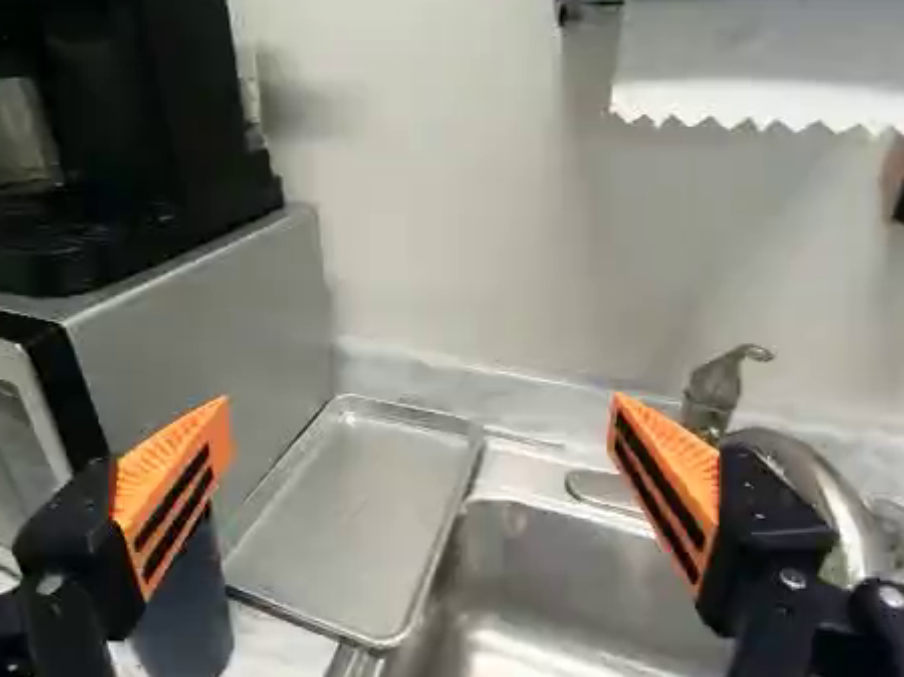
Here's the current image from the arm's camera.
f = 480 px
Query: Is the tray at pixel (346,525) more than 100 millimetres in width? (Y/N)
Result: Y.
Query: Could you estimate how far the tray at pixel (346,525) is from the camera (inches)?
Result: Approximately 20.9 inches.
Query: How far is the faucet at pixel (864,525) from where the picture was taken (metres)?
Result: Approximately 0.304 metres.
